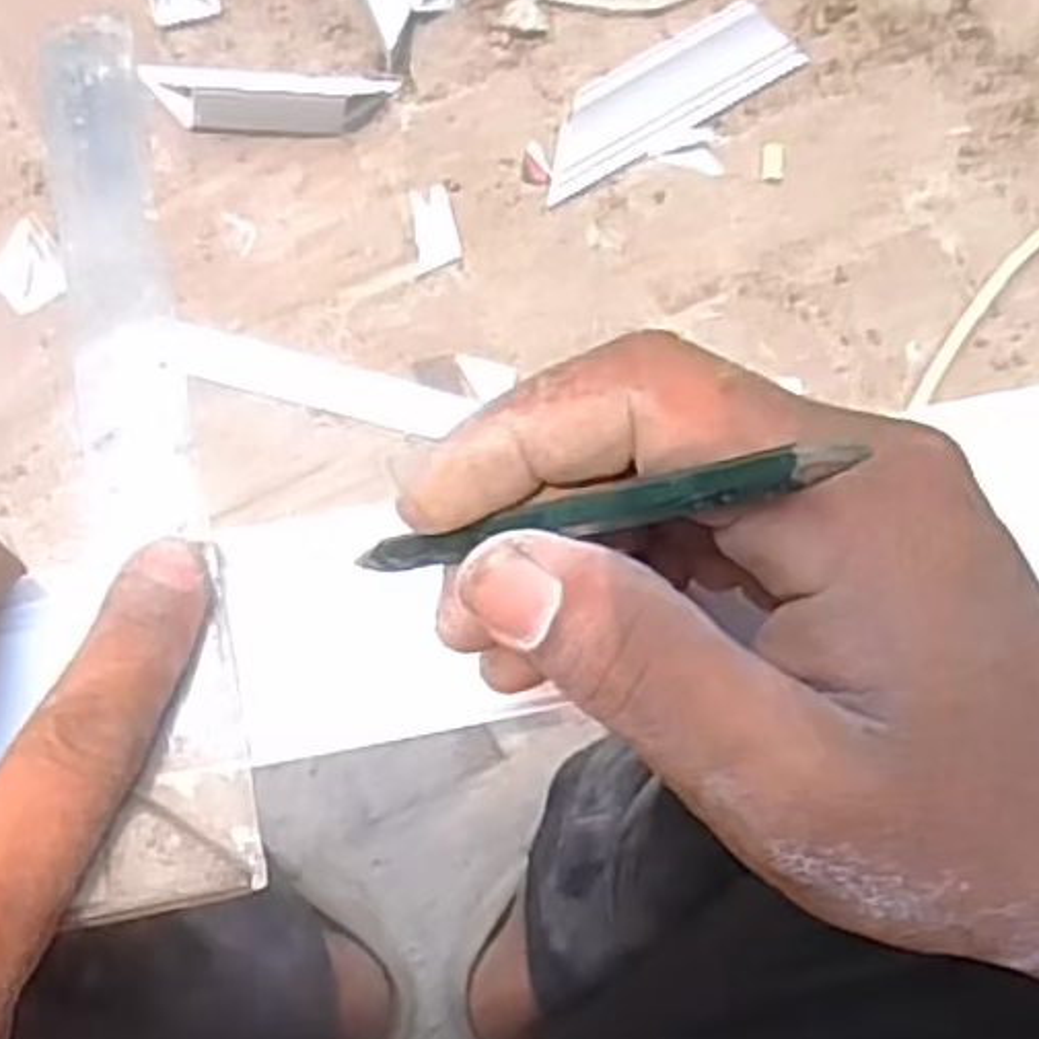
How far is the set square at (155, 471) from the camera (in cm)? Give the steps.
Opposite edges: (122, 24), (155, 914)
Actual size ~ 21.9 cm
Apparent size = sqrt((155 - 122)**2 + (914 - 24)**2) = 891 px
Focal length ~ 1240 px
Depth = focal length * actual size / apparent size = 1240 * 21.9 / 891 = 30.5 cm
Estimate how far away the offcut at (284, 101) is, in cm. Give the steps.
Opposite edges: (139, 74), (398, 89)
Actual size ~ 16.9 cm
Apparent size = sqrt((398 - 139)**2 + (89 - 74)**2) = 259 px
Depth = focal length * actual size / apparent size = 1240 * 16.9 / 259 = 80.9 cm
